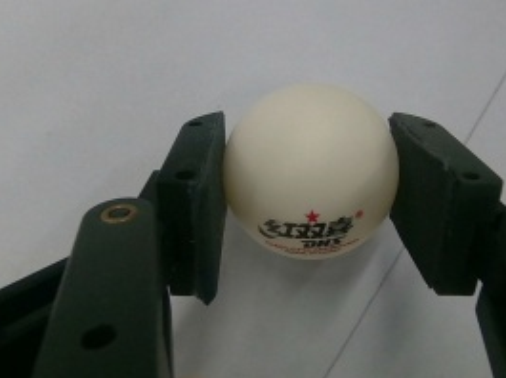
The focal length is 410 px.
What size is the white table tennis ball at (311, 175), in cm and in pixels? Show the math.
Real size ~ 3.6 cm
Endpoints: (311, 84), (311, 258)
Size in the image = 258 - 84 = 174 px
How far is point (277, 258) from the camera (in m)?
0.11
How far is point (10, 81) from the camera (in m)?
0.12
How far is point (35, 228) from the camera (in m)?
0.11
